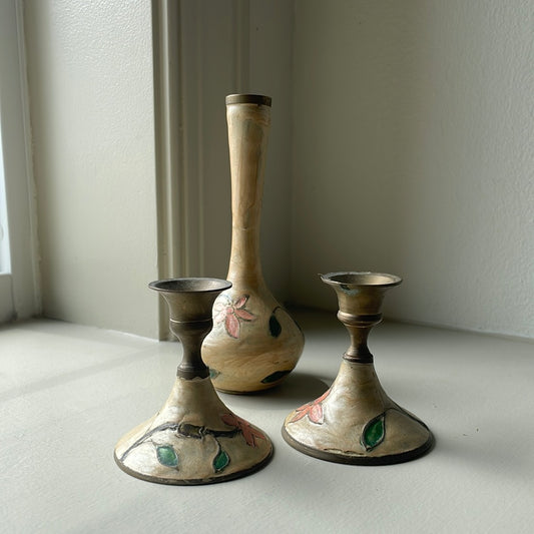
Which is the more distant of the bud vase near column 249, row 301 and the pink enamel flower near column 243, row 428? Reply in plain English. The bud vase is deeper.
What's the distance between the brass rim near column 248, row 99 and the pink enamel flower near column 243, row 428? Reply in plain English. approx 19.5 centimetres
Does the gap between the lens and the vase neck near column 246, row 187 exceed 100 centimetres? no
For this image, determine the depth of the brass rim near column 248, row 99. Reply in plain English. The depth is 55.1 centimetres.
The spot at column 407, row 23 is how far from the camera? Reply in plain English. It's 71.6 centimetres away.
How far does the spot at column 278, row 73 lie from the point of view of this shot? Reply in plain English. I'd estimate 76.0 centimetres.
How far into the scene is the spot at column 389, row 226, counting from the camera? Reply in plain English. Depth: 75.0 centimetres.
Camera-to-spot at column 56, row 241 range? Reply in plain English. 74.8 centimetres, roughly.
